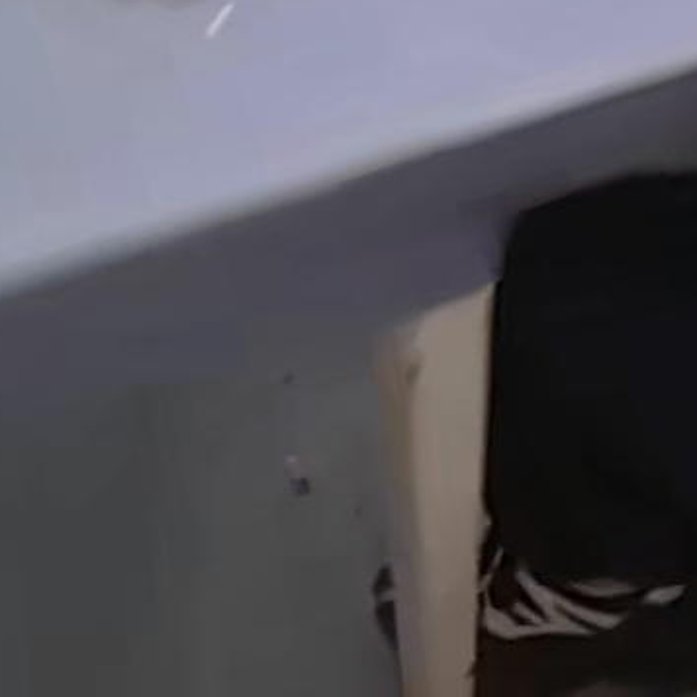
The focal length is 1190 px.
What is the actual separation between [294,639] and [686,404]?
46.5 cm

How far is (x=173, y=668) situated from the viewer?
97.1 centimetres

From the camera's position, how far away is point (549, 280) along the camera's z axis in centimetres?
60.4

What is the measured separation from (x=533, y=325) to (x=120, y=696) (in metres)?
0.52

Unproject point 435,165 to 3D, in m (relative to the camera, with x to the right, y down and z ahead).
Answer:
(0.023, -0.049, 0.318)

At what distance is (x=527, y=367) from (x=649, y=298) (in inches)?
2.85

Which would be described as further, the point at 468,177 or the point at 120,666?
the point at 120,666

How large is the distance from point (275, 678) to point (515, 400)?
1.425 feet

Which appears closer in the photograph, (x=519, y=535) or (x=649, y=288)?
(x=649, y=288)

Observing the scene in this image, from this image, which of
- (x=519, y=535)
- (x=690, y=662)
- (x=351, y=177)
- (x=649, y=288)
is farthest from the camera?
(x=690, y=662)

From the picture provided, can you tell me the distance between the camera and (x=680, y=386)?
620 mm

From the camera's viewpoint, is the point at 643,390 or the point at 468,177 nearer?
the point at 468,177

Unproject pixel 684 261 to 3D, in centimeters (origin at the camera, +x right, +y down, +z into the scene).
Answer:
(16.5, -4.3, 58.7)

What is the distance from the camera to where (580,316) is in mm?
613

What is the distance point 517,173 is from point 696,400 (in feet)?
1.05

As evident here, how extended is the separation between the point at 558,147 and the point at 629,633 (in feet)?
2.08

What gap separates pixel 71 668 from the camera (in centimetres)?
95.5

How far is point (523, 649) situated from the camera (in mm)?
890

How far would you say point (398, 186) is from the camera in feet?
1.04

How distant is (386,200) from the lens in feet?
1.06

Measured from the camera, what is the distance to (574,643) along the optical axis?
89.1 centimetres

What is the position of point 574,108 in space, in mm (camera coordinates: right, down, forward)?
(62, -66, 325)

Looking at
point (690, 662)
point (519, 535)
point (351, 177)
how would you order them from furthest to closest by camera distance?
point (690, 662) → point (519, 535) → point (351, 177)
